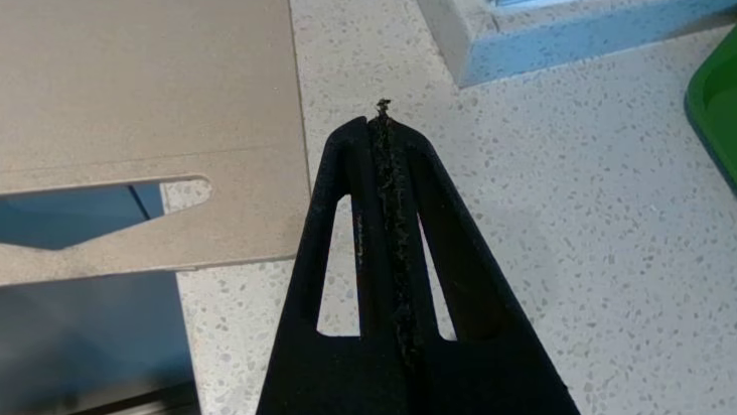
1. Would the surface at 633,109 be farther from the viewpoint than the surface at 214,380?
yes
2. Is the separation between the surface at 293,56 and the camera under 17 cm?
no
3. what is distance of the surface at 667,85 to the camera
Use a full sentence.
Judging by eye, the surface at 667,85 is 38.1 cm from the camera.
